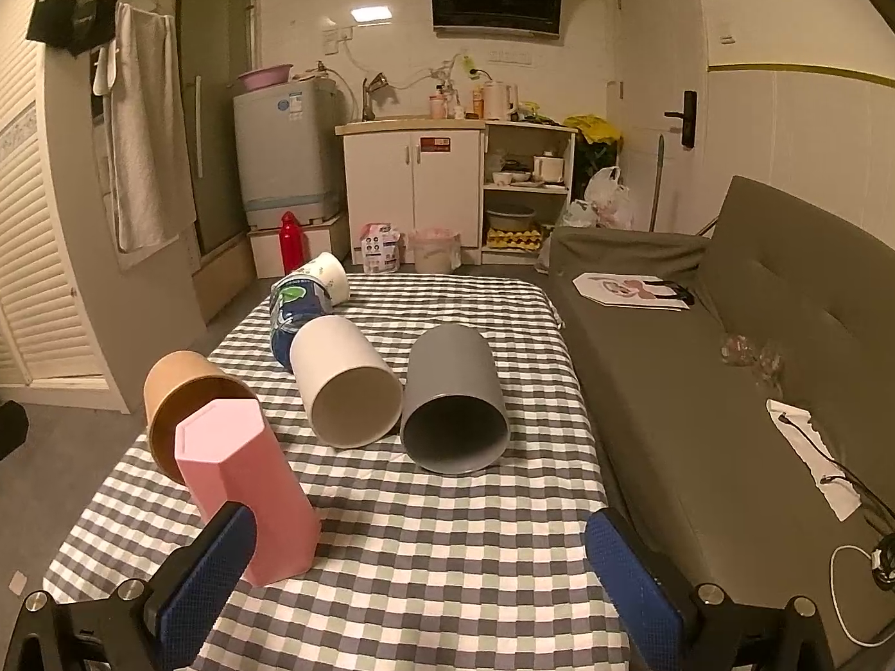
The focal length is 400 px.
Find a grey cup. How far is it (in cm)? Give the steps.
Location: (452, 417)
Edge pixels: (434, 327), (463, 473)
Size in pixels = sqrt((463 - 434)**2 + (473 - 327)**2) = 149 px
Actual size ~ 11.1 cm
Depth = focal length * actual size / size in pixels = 400 * 11.1 / 149 = 29.8 cm
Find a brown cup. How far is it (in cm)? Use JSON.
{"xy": [185, 379], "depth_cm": 22.3}
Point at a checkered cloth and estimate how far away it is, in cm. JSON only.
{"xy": [449, 646], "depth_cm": 17.1}
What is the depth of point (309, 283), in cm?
39.5
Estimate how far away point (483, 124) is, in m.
1.604
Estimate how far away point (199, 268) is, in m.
1.523
